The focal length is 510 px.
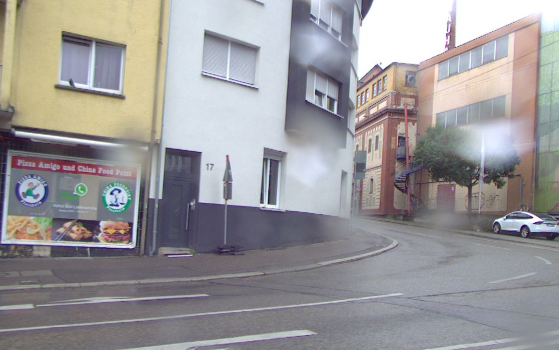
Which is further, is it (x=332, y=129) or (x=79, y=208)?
(x=332, y=129)

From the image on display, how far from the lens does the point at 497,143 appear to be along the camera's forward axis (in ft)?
135

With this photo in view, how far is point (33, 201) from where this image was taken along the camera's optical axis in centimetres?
1328

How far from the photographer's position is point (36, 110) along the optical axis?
1301 cm

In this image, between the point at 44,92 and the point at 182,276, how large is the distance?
6.20 metres

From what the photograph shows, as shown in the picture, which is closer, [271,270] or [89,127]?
[271,270]

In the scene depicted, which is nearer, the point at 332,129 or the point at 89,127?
the point at 89,127

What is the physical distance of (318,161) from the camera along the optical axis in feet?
66.5

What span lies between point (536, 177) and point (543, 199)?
6.40 feet

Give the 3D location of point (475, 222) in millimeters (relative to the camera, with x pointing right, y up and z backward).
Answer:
(14400, -3433, -38983)

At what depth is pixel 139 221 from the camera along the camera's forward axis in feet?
48.0

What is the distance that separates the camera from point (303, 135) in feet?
63.2

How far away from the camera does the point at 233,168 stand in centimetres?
1660

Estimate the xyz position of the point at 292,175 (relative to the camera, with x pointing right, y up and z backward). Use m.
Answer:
(0.46, -0.01, -18.68)

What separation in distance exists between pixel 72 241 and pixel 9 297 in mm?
2134

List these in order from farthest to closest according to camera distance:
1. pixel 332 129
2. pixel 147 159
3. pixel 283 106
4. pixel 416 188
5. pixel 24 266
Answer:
pixel 416 188
pixel 332 129
pixel 283 106
pixel 147 159
pixel 24 266

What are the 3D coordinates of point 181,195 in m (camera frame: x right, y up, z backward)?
(-3.10, -0.63, -15.79)

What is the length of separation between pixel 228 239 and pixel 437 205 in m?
38.6

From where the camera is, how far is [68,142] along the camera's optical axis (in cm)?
1373

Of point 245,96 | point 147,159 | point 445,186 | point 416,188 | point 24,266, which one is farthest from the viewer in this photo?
point 416,188

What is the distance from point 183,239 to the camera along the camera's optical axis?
1572cm

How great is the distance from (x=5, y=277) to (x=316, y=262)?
27.3ft

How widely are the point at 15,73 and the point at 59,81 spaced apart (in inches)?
43.3
